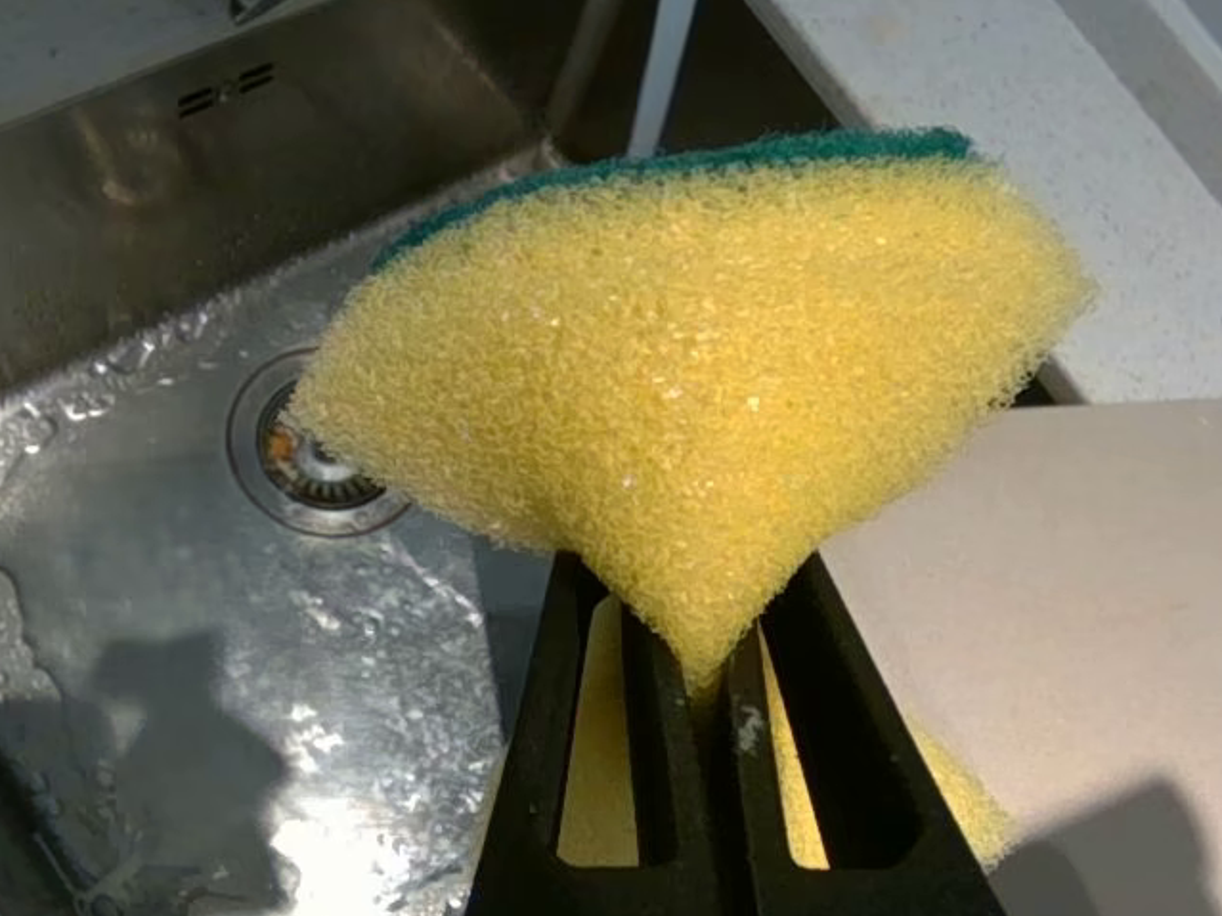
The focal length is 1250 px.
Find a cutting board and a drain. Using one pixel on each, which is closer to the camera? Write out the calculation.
Cutting board: at (1089, 622), depth ≈ 52.2 cm
Drain: at (308, 488), depth ≈ 66.8 cm
Depths: 52.2 < 66.8
Closer: cutting board
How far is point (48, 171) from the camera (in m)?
0.524
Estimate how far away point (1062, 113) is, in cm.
59.2
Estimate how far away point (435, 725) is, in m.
0.649
